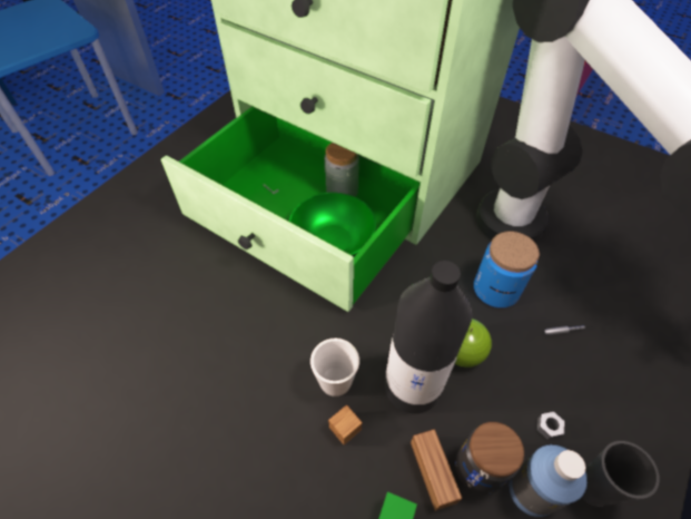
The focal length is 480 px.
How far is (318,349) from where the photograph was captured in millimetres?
716

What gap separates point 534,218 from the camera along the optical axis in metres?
0.923

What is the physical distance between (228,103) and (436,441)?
3.066ft

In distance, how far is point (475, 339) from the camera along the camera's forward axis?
73.0 centimetres

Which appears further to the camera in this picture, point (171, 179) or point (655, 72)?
point (171, 179)

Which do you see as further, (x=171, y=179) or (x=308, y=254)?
(x=171, y=179)

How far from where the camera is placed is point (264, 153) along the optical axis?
3.489 ft

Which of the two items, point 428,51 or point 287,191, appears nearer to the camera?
point 428,51

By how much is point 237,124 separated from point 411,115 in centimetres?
40.2

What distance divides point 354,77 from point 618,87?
1.163ft

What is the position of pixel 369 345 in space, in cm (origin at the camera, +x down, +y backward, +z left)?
(14.4, -79.9, -4.1)

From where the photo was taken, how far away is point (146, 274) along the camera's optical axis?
0.886 meters

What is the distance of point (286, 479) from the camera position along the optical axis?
67.5 centimetres

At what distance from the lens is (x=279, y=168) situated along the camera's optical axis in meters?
1.033

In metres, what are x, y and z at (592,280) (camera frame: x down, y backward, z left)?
(0.038, -0.880, -0.453)

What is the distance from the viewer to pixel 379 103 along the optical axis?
72.6cm

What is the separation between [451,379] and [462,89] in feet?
1.467
